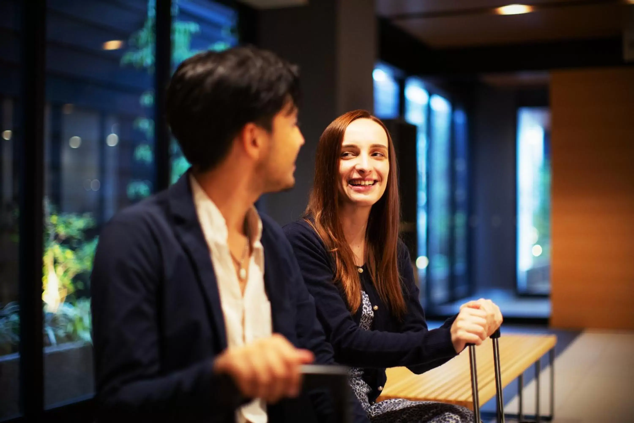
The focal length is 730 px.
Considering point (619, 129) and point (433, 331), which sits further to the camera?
point (619, 129)

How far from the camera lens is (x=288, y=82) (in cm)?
124

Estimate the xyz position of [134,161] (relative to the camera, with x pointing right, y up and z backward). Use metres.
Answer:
(-1.20, 0.33, -4.79)

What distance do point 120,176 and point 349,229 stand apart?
2.97m

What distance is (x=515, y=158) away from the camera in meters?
11.5

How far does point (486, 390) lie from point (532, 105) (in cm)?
966

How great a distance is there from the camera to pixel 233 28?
5.74m

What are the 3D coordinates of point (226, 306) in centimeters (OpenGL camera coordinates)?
(-15, -16, -124)

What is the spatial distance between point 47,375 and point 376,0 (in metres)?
4.16

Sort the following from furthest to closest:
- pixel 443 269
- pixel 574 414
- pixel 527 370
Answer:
pixel 443 269
pixel 527 370
pixel 574 414

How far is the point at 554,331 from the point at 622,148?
7.15 feet

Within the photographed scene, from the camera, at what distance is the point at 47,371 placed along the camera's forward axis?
4.20 metres

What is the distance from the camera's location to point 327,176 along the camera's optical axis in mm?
2025

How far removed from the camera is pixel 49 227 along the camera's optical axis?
163 inches

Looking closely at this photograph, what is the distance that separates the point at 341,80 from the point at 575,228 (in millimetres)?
4045

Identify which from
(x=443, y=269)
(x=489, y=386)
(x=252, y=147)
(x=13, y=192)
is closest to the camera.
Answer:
(x=252, y=147)

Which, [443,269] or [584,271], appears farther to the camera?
[443,269]

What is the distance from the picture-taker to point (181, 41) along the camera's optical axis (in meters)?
5.15

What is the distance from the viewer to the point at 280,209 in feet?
18.9

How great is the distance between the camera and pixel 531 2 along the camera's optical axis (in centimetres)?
654

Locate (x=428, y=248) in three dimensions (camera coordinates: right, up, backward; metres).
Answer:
(1.46, -0.48, -9.54)

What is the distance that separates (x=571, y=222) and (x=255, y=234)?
7.66m

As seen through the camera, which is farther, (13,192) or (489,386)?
(13,192)
